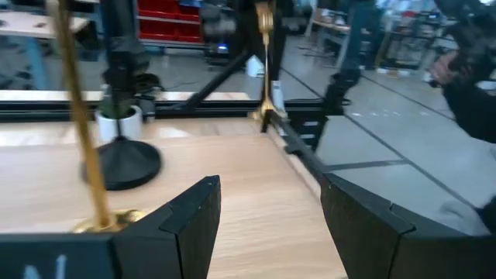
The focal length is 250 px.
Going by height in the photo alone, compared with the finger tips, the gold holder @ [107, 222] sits lower.
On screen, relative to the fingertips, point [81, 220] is lower.
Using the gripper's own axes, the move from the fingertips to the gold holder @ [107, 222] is 4 inches to the left, 2 inches down and 1 inch forward.
